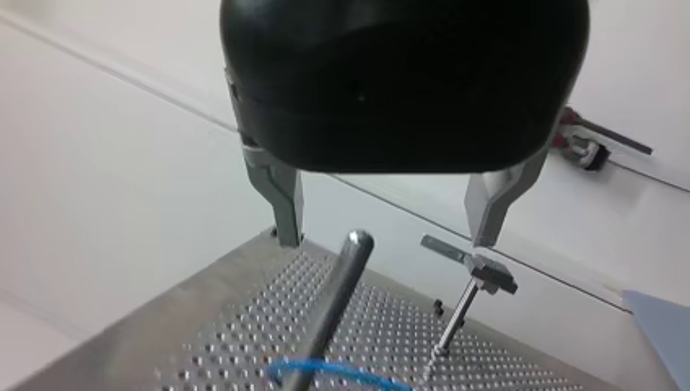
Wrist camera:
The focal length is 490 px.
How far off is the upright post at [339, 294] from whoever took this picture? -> Estimated at 19.9cm.
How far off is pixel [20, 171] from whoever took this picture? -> Estimated at 125.4cm.
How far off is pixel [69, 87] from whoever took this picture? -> Estimated at 119.4cm.
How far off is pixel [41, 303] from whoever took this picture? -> Estimated at 130.8cm.
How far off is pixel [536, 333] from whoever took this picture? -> Estimated at 113.8cm.
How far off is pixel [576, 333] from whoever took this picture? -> Estimated at 112.7cm.
